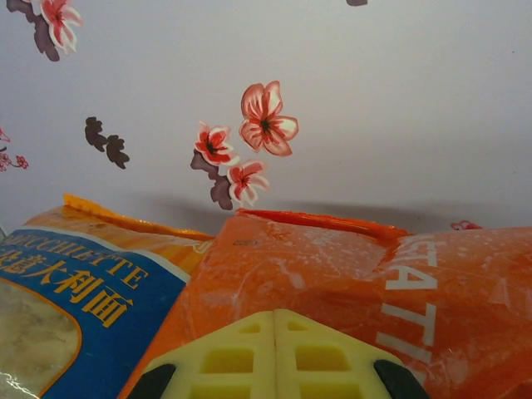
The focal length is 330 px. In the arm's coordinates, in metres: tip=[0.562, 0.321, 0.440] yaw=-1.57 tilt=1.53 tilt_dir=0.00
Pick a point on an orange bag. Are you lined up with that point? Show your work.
Orange bag: at (442, 299)
Going straight down, the gripper lands at: (283, 375)
Gap right in the image ≈ 0.059 m
Gap up in the image ≈ 0.021 m
Image right, in the arm's axes = (cos(yaw), sin(yaw)) = (cos(-1.57), sin(-1.57)) = (0.001, -1.000)
Image up, in the arm's axes = (-sin(yaw), cos(yaw)) = (1.000, 0.001)
Move = gap right * image right + gap up * image up = 0.059 * (0.001, -1.000) + 0.021 * (1.000, 0.001) = (0.021, -0.059) m
New position = tip + move = (0.562, 0.321) + (0.021, -0.059) = (0.583, 0.262) m
Distance to move = sqrt(0.021^2 + (-0.059)^2) = 0.063 m
Lined up (within 0.02 m)? 0.063 >= 0.02, so no
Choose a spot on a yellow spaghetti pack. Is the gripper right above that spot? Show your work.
Yellow spaghetti pack: at (93, 278)
Going straight down, the gripper lands at: (283, 375)
Gap right in the image ≈ -0.090 m
Gap up in the image ≈ 0.055 m
Image right, in the arm's axes = (cos(yaw), sin(yaw)) = (cos(-1.57), sin(-1.57)) = (0.001, -1.000)
Image up, in the arm's axes = (-sin(yaw), cos(yaw)) = (1.000, 0.001)
Move = gap right * image right + gap up * image up = -0.090 * (0.001, -1.000) + 0.055 * (1.000, 0.001) = (0.055, 0.090) m
New position = tip + move = (0.562, 0.321) + (0.055, 0.090) = (0.617, 0.411) m
Distance to move = sqrt(0.055^2 + 0.090^2) = 0.105 m
Lined up (within 0.02 m)? 0.105 >= 0.02, so no
